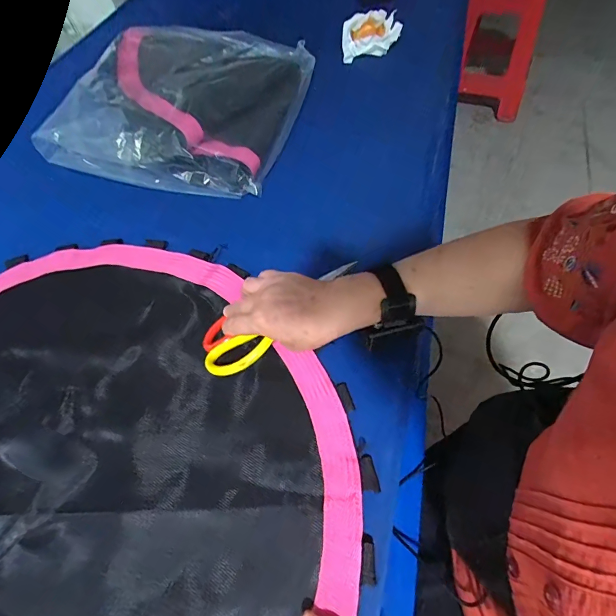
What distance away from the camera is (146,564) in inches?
14.05

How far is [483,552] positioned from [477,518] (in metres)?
0.029

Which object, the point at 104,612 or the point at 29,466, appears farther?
the point at 29,466

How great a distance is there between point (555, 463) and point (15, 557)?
19.28 inches

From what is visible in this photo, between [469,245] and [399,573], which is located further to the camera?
[399,573]

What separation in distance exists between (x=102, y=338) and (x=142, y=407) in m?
0.129

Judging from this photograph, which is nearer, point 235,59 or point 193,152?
point 193,152

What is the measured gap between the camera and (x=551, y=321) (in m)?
0.333

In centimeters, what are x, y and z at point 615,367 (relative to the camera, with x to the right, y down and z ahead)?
(17.7, 3.4, 21.2)

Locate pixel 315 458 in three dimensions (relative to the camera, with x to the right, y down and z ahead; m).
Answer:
(0.008, 0.160, 0.392)

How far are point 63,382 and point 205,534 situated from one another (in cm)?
26.3

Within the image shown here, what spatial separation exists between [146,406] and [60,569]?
0.166m

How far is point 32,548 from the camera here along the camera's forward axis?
37.2 cm

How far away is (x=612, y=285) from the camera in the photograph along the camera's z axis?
0.266 m

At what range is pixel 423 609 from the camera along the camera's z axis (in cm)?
40.9

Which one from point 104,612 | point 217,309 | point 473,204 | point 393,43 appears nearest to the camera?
point 104,612

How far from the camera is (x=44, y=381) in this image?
46.8 cm

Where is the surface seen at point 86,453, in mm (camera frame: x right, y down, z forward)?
(-249, 164, 416)

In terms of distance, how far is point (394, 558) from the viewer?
41.2 centimetres

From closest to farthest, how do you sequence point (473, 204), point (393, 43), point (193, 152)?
1. point (193, 152)
2. point (393, 43)
3. point (473, 204)

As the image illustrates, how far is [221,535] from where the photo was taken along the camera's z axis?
0.364 metres

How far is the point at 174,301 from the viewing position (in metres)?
0.523

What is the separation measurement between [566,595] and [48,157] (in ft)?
2.802
